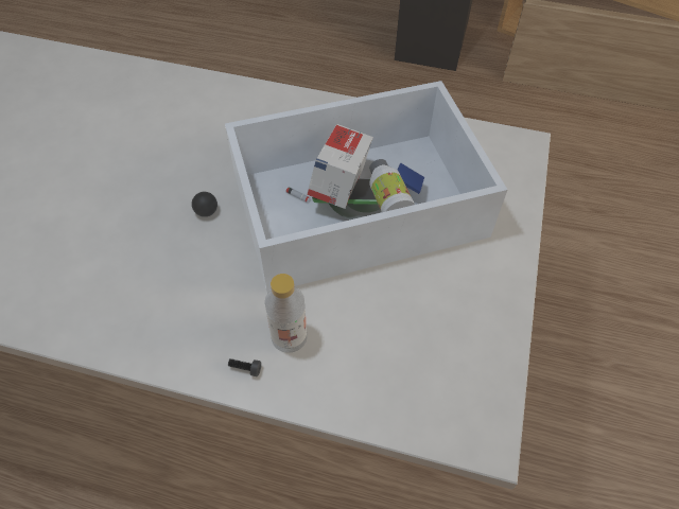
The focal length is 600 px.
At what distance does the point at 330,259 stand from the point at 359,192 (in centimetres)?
14.1

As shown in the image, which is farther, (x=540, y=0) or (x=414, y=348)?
(x=540, y=0)

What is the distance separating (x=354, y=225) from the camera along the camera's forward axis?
860 mm

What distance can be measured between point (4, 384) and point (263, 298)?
0.96 meters

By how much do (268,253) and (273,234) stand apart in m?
0.15

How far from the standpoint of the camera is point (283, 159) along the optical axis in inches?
41.99

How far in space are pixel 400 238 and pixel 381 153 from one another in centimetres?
24.5

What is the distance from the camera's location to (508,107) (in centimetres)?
211.4

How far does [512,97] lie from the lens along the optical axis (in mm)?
2146

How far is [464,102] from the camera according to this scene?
212.8 centimetres

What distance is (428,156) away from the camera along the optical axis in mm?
1101

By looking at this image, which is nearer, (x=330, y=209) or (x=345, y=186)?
(x=345, y=186)

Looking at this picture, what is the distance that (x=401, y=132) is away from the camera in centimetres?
109.9

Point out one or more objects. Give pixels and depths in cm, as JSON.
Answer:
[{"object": "bottle", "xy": [388, 187], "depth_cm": 91.0}, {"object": "ball", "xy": [204, 204], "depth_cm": 98.7}, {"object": "tile", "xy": [411, 178], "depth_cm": 100.9}]

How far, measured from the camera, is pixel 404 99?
40.78 inches

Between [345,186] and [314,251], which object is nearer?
[314,251]

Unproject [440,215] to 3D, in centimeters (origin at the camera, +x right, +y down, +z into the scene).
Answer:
(15.3, -5.8, 90.5)

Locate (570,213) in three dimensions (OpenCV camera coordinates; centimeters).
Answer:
(70.7, -12.5, 184.2)
